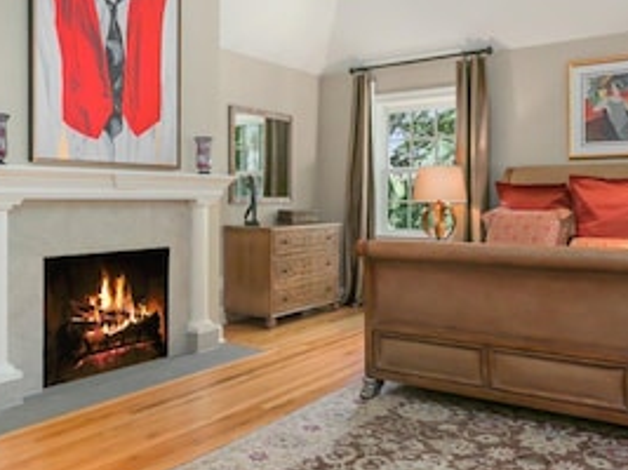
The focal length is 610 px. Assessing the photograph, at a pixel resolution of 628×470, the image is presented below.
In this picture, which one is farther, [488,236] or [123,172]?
[488,236]

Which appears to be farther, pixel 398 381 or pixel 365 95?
pixel 365 95

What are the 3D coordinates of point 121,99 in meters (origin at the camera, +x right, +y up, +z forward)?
(-1.19, 0.85, 3.87)

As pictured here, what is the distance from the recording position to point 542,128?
5.33 metres

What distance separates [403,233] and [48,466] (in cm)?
435

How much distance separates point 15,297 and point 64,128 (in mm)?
990

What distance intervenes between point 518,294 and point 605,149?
2.75 metres

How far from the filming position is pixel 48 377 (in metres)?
3.65

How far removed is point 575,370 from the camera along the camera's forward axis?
9.03 feet

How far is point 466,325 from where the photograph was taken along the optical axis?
3062mm

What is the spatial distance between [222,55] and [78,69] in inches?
79.9

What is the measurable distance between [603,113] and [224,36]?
3.31 m

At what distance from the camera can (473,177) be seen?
546cm

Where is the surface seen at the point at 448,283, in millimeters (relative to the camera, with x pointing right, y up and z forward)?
(695, -240, 3115)

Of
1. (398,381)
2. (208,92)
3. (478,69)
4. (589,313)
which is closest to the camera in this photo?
(589,313)

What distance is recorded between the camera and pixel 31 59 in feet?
11.3

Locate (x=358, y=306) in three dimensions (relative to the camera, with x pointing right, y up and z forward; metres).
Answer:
(0.48, -0.72, 6.30)

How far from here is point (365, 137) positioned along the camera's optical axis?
20.2ft

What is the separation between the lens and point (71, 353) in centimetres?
380

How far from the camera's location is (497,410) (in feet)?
10.3

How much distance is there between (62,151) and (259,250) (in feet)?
7.02

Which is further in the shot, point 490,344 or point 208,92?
point 208,92

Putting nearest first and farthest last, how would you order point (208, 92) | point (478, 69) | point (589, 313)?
point (589, 313) < point (208, 92) < point (478, 69)
